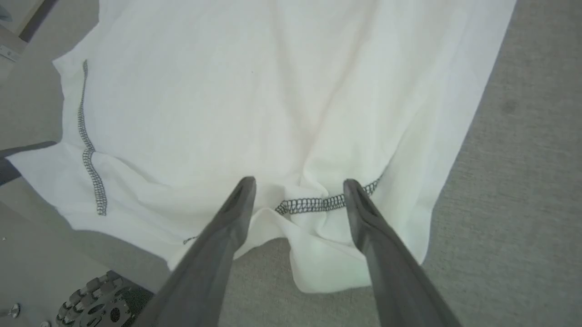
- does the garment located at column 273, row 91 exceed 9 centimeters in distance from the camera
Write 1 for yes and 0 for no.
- 1
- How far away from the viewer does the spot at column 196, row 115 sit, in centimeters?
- 18 centimeters
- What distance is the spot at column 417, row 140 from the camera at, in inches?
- 5 inches
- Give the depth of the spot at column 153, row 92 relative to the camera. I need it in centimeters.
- 20 centimeters
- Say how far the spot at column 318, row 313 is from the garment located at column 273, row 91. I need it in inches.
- 6 inches
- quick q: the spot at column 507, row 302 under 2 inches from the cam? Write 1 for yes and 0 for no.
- 0
